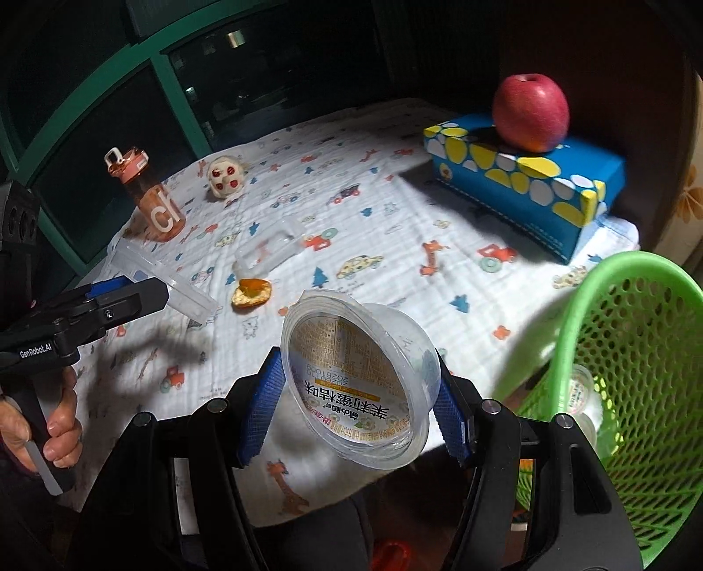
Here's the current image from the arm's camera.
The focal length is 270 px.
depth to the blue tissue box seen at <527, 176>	20 centimetres.
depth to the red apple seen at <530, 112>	17 centimetres.
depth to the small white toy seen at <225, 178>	45 centimetres.
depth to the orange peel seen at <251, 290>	28 centimetres.
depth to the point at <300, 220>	37 centimetres.
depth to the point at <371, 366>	8 centimetres.
